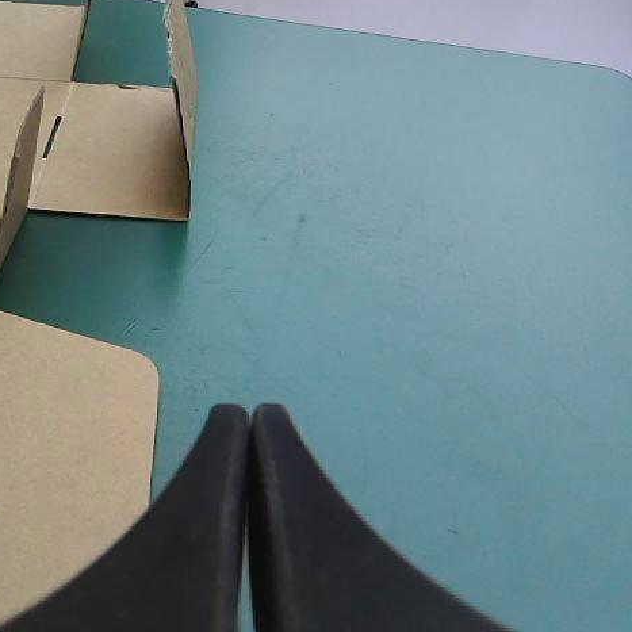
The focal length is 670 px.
Is the box at pixel (53,429) still farther away than 0.32 m along the line the tool tip is pointing?
Answer:
No.
Must the jaws be moved left so they line up with the box at pixel (53,429)?
Answer:
Yes.
